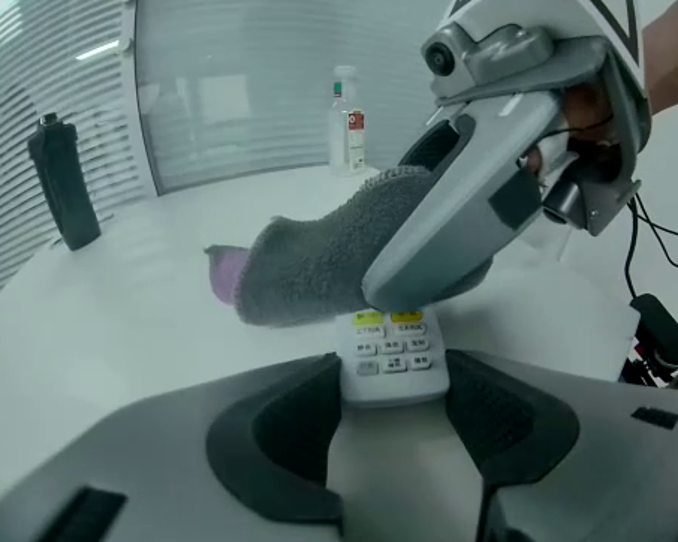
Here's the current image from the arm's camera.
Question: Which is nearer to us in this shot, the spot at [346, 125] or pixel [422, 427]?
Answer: pixel [422, 427]

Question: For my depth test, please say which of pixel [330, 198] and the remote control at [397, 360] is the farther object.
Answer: pixel [330, 198]

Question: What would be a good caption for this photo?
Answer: One gripper holds a gray cloth over a white remote control while another gripper reaches in from below.

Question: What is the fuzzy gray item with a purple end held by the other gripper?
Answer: It is a piece of soft fabric, such as a cloth or towel.

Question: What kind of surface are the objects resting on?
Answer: A white tabletop

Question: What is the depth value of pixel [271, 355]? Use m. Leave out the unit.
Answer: 0.127

